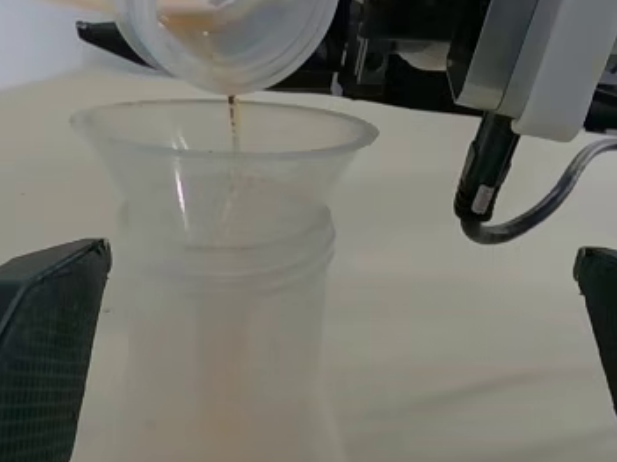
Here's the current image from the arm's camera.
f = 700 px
Give me the difference in range between the spot at pixel <480, 72> and the spot at pixel <595, 311>, the first being farther. Answer: 6.7 cm
Give me the direct distance from the spot at pixel <46, 373> to the spot at pixel <480, 72>. Answer: 12.6 cm
How far does the spot at pixel <452, 64> lie from the point of view of this shot? Answer: 17.2 cm
How far apart are the spot at pixel <452, 64> and the spot at pixel <586, 58> in real space, point to point? Answer: 3.1 cm
